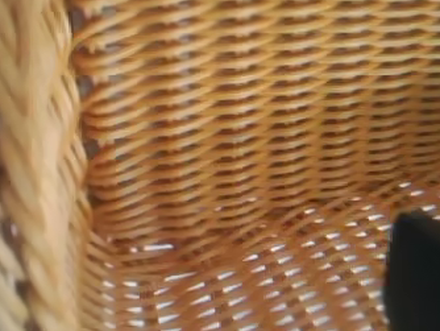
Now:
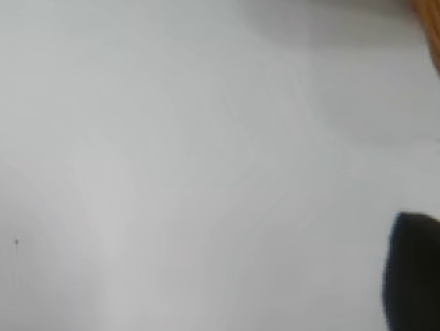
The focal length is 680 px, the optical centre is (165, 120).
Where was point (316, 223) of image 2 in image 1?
out of view
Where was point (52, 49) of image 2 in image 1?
out of view
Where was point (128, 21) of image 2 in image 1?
out of view
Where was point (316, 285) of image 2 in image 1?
out of view
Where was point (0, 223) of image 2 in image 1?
out of view
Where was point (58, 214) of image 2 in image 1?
out of view
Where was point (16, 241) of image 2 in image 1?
out of view
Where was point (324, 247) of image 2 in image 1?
out of view
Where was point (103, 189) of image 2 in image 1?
out of view
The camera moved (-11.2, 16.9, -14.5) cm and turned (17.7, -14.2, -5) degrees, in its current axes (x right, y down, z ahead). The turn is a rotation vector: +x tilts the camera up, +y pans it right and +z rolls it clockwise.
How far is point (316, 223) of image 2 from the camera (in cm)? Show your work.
Match in image 1: out of view, so can't triangulate
Depth ~ 38.2 cm
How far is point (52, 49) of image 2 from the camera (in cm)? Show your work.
Match in image 1: out of view, so can't triangulate
Depth ~ 35.1 cm
